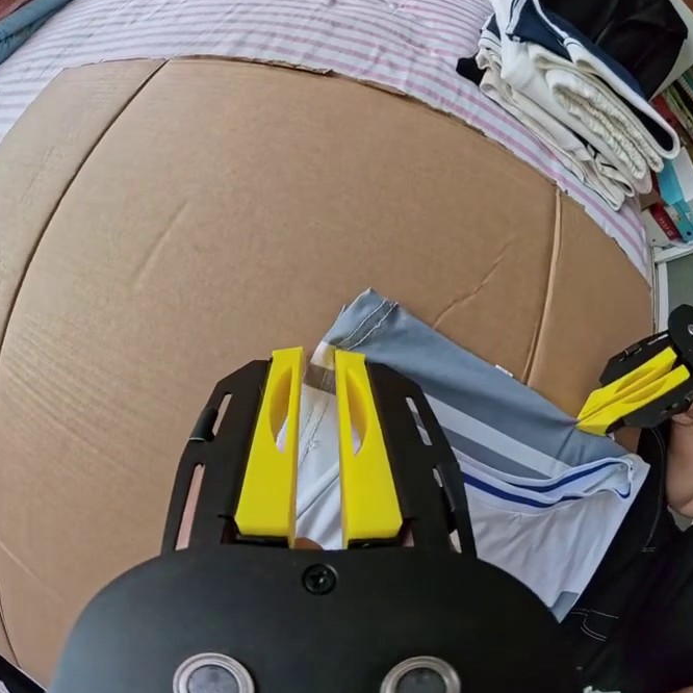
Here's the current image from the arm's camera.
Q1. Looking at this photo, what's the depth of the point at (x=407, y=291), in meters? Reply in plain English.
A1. In camera coordinates, the point at (x=407, y=291) has a depth of 0.253 m.

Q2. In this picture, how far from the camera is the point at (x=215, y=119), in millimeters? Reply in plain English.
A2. The camera sees the point at (x=215, y=119) at a depth of 241 mm.

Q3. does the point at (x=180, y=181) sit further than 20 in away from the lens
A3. No.

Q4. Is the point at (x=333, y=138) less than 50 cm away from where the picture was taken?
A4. Yes.

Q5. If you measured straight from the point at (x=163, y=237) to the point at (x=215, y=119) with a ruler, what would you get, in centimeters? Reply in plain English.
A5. The segment joining the point at (x=163, y=237) and the point at (x=215, y=119) has a length of 15.2 cm.

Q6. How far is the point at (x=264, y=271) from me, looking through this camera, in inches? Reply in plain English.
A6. The depth of the point at (x=264, y=271) is 9.3 in.

